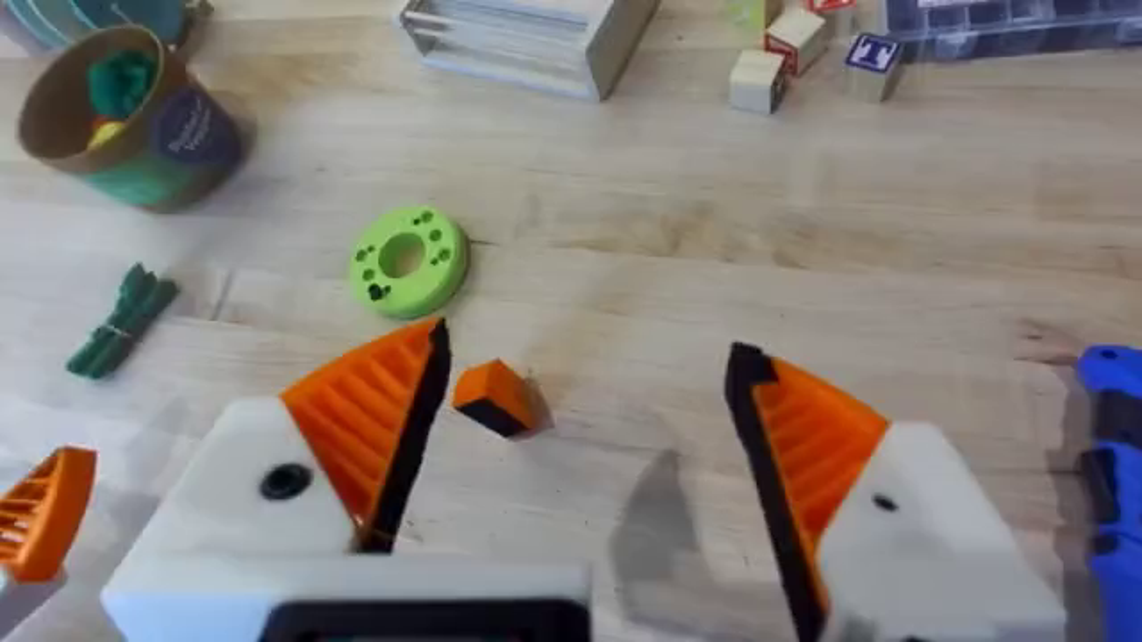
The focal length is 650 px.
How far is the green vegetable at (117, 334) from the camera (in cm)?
50.2
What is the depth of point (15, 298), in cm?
60.1
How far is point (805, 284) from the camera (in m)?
0.414
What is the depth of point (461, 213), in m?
0.506
